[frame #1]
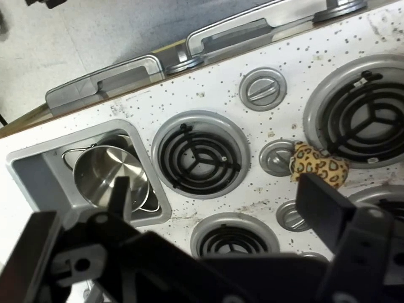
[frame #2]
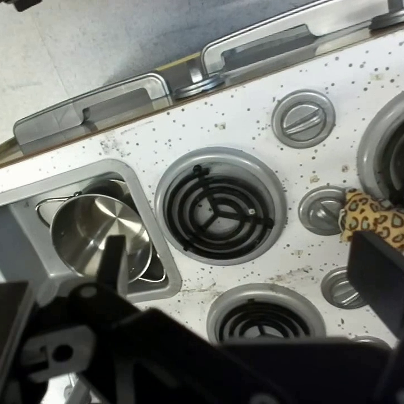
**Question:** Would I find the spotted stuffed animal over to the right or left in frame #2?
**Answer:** Right

